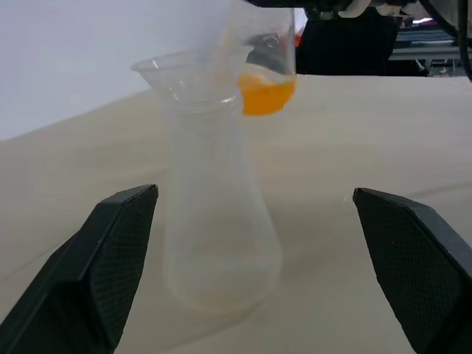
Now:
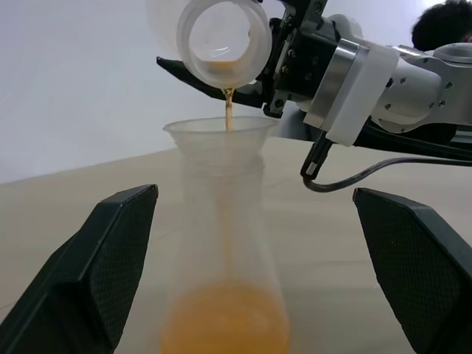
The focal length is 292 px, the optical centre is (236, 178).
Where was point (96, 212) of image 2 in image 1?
on the gripper
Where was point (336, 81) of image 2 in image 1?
out of view
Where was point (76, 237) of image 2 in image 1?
on the gripper
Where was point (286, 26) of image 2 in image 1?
out of view
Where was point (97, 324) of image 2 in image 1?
on the gripper
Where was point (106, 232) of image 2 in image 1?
on the gripper
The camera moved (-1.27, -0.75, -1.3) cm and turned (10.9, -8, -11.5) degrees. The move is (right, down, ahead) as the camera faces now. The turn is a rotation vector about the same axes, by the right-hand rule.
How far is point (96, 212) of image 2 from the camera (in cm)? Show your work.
In image 1: it moves with the camera, so can't triangulate
Depth by eye ≈ 7.0 cm
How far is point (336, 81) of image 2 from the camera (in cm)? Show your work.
In image 1: out of view, so can't triangulate
Depth by eye ≈ 15.8 cm
